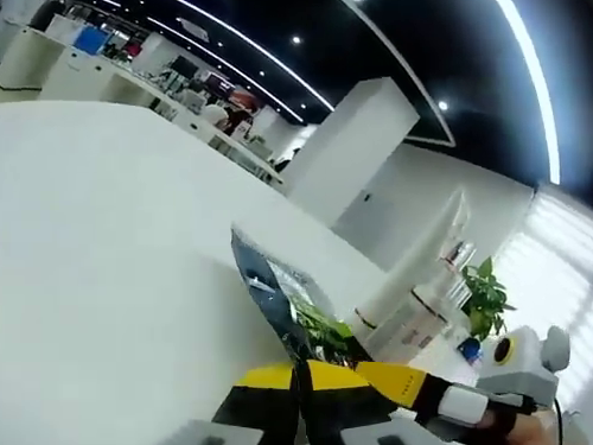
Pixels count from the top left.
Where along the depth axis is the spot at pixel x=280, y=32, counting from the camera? about 325.0 cm
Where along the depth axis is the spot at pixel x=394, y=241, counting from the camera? about 298.9 cm
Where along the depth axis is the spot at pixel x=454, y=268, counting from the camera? about 19.0 cm
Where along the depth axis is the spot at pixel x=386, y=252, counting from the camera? about 299.9 cm
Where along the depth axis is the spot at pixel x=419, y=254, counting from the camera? about 20.6 cm
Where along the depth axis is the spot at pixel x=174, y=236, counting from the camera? about 17.4 cm
